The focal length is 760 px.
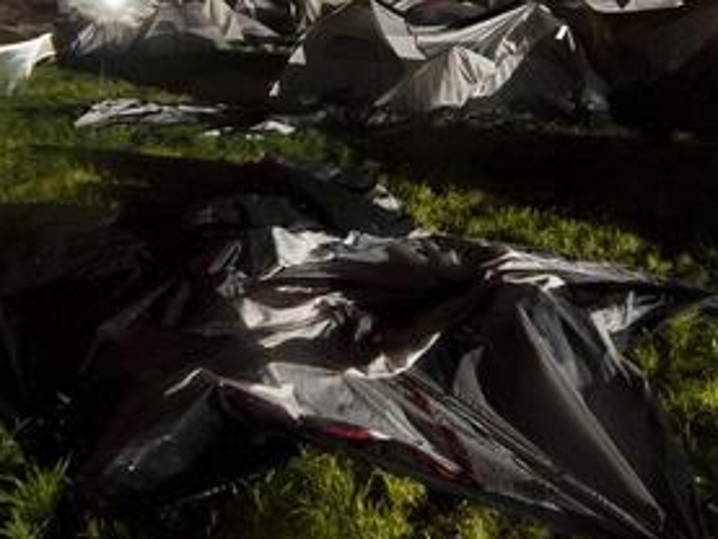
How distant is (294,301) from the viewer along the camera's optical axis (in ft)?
12.5

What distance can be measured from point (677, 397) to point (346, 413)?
5.64 ft

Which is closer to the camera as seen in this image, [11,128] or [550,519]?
[550,519]

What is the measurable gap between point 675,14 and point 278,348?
9.60 m

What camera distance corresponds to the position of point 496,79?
11.5 meters

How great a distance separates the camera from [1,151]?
969 centimetres

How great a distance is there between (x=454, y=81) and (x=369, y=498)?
29.7 feet

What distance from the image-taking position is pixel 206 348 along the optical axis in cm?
338

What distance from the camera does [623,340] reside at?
13.8 feet

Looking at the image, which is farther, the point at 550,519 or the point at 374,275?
the point at 374,275

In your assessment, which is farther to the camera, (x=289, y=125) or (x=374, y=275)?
(x=289, y=125)

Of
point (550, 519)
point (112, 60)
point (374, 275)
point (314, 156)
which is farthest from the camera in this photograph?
point (112, 60)

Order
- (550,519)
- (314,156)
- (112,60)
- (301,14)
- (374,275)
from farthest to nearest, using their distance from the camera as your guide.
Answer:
(301,14) > (112,60) > (314,156) > (374,275) > (550,519)

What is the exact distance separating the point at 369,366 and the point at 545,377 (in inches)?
29.1

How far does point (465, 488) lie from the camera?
3047 millimetres

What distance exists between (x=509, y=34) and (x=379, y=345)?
9.37 m

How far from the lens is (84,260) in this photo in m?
4.07

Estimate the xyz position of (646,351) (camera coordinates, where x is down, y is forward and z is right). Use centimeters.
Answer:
(43, 428, 156)

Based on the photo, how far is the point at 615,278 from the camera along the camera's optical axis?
14.7ft

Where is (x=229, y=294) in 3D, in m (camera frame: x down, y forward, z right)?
(0.11, 3.72, -0.64)

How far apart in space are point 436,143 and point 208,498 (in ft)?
24.2

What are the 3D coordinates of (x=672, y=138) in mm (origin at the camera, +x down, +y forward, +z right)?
(-1742, 10152, 4111)

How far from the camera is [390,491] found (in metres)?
3.25
